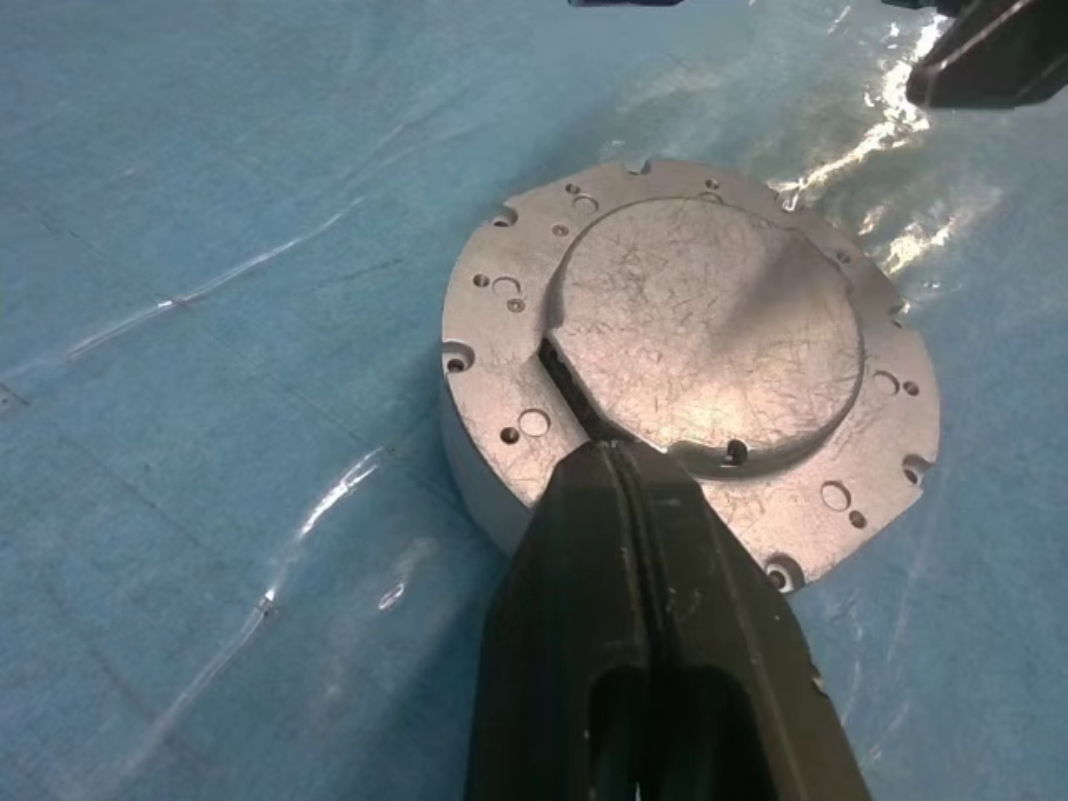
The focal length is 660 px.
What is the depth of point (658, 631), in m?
0.06
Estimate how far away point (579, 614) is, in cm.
6.2
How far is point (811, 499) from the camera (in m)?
0.11
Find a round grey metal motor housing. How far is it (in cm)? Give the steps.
Pixel: (654, 304)
Endpoints: (442, 335), (938, 403)
Span in pixels = √((938 − 442)² + (403 − 335)²) = 501 px
Real span ≈ 9.3 cm
Depth = focal length × real span ÷ span in pixels = 660 × 9.3 ÷ 501 = 12.3 cm
